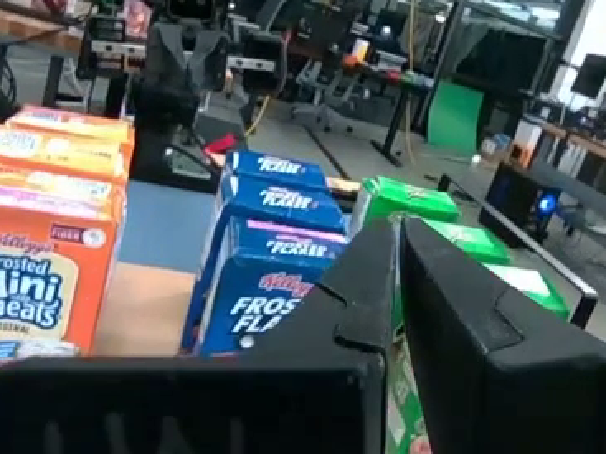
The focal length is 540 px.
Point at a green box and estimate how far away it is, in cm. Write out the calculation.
Position in the image: (388, 197)
Opposite edges: (356, 206), (448, 195)
Size in the image = sqrt((448 - 356)^2 + (206 - 195)^2) = 93 px
Real size ≈ 7.3 cm
Distance = focal length * real size / size in the image = 540 * 7.3 / 93 = 42.4 cm
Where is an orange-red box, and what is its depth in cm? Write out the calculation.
Position in the image: (114, 126)
Opposite edges: (21, 107), (133, 146)
Size in the image = sqrt((133 - 21)^2 + (146 - 107)^2) = 119 px
Real size ≈ 7.7 cm
Distance = focal length * real size / size in the image = 540 * 7.7 / 119 = 34.9 cm
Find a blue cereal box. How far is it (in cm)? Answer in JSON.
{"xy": [276, 260], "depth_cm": 25.2}
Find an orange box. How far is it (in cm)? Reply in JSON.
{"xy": [22, 225], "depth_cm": 22.4}
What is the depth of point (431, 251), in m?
0.088
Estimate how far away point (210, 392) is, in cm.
3.5
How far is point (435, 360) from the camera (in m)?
0.077
